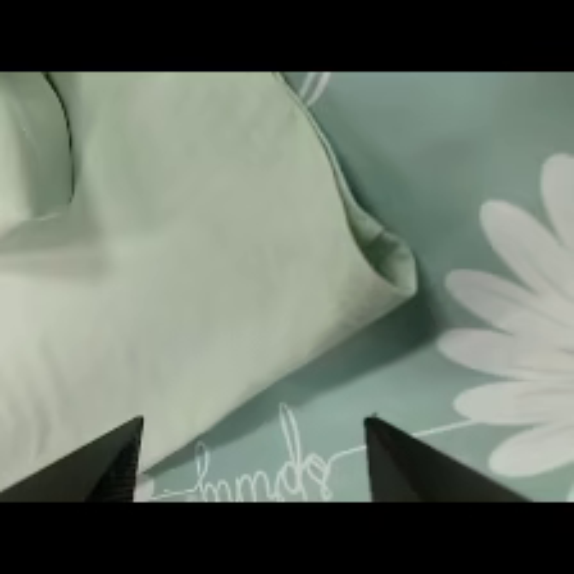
The camera's distance to pixel (498, 288) comes out to 7 in.
The camera is separated from pixel (436, 178) by 7 in.
Pixel (183, 418) is at a depth of 12 in.
Of pixel (295, 483) and pixel (413, 257), the one nearer the lens is pixel (413, 257).
